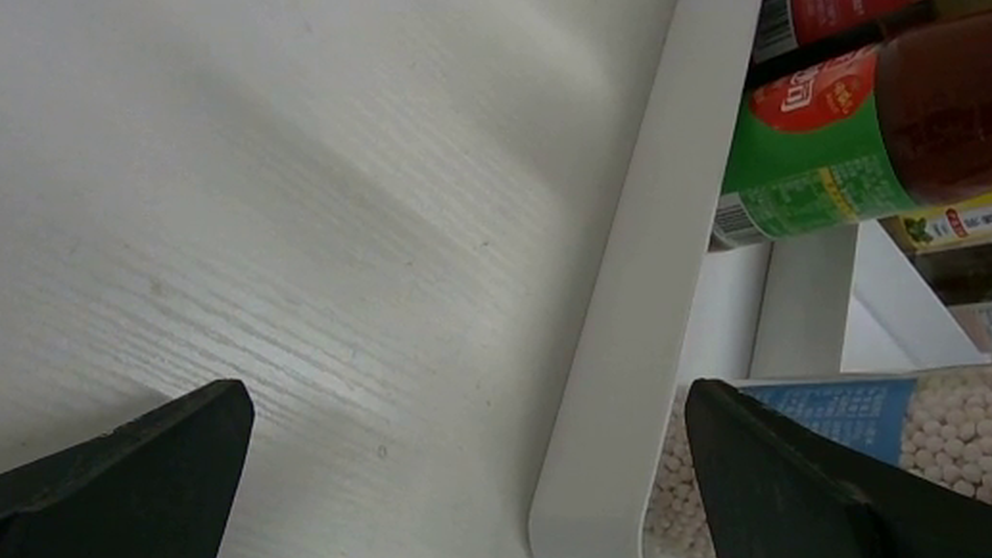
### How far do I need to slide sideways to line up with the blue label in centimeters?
9.4 to the right

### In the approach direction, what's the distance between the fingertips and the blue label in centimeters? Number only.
1.3

